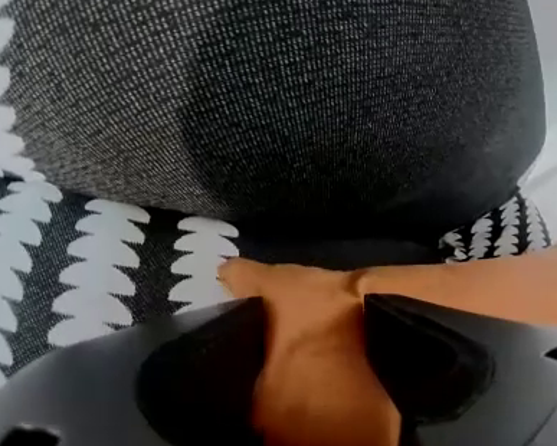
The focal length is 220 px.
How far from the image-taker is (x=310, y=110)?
95mm

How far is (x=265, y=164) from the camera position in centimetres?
12.0

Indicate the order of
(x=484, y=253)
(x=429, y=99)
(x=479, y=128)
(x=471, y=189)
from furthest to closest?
(x=484, y=253) > (x=471, y=189) > (x=479, y=128) > (x=429, y=99)

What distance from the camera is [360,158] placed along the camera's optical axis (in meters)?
0.13

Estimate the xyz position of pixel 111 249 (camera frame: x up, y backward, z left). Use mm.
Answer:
(-20, -130, 111)

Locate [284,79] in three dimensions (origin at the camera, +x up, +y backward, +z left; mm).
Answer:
(61, -81, -1)

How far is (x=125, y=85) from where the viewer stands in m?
0.07

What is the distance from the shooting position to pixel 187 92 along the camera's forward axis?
0.260 feet

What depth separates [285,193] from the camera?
14.4cm

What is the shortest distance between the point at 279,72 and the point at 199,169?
0.215ft

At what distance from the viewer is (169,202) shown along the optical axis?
13.9cm

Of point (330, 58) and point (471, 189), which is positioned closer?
point (330, 58)

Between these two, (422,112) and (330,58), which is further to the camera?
(422,112)

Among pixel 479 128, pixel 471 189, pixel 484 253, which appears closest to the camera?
pixel 479 128

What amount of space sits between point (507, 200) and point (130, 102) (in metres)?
0.49

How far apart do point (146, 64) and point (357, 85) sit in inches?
3.68

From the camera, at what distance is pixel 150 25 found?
0.177 ft

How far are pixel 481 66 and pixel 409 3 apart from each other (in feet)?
0.25

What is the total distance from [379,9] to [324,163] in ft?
0.28

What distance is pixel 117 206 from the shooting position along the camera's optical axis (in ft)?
0.47

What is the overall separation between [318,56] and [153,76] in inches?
2.71

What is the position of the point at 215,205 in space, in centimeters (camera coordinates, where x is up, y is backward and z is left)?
(1.1, -14.3, 4.2)
